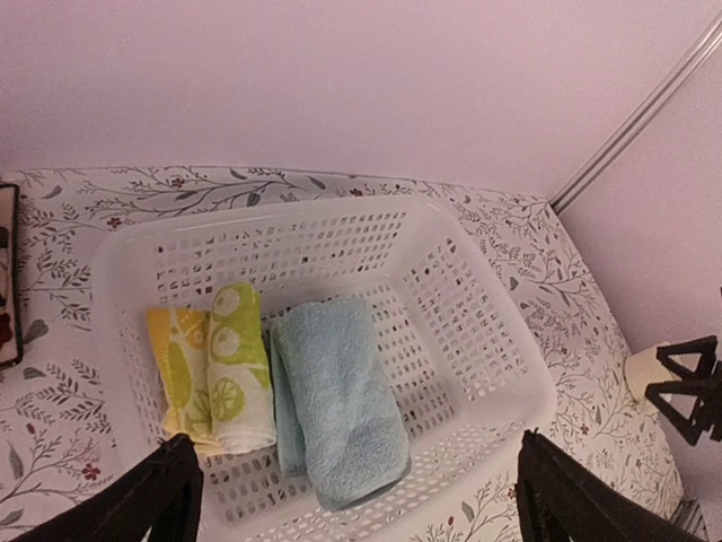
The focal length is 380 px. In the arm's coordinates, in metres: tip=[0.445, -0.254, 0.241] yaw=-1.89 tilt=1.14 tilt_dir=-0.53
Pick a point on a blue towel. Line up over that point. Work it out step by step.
Blue towel: at (342, 435)
Spot straight below the gripper: (239, 491)
Offset right in the picture ≈ 0.063 m
Offset up in the picture ≈ 0.045 m
Picture right, in the arm's axes = (cos(yaw), sin(yaw)) = (cos(-1.89), sin(-1.89)) = (-0.314, -0.949)
Picture up, in the arm's axes = (-sin(yaw), cos(yaw)) = (0.949, -0.314)
Move = offset right · picture right + offset up · picture up = 0.063 · (-0.314, -0.949) + 0.045 · (0.949, -0.314) = (0.023, -0.074) m
Goal = tip + move = (0.445, -0.254) + (0.023, -0.074) = (0.468, -0.328) m
Length of the move = √(0.023² + (-0.074)²) = 0.077 m
Lined up before the move (within 0.02 m)? 0.077 ≥ 0.02, so no
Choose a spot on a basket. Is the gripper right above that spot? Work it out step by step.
Basket: at (469, 378)
Spot straight below the gripper: (239, 491)
Offset right in the picture ≈ 0.220 m
Offset up in the picture ≈ 0.122 m
Picture right, in the arm's axes = (cos(yaw), sin(yaw)) = (cos(-1.89), sin(-1.89)) = (-0.314, -0.949)
Picture up, in the arm's axes = (-sin(yaw), cos(yaw)) = (0.949, -0.314)
Move = offset right · picture right + offset up · picture up = 0.220 · (-0.314, -0.949) + 0.122 · (0.949, -0.314) = (0.047, -0.247) m
Goal = tip + move = (0.445, -0.254) + (0.047, -0.247) = (0.492, -0.501) m
Length of the move = √(0.047² + (-0.247)²) = 0.251 m
Lined up (within 0.02 m)? 0.251 ≥ 0.02, so no
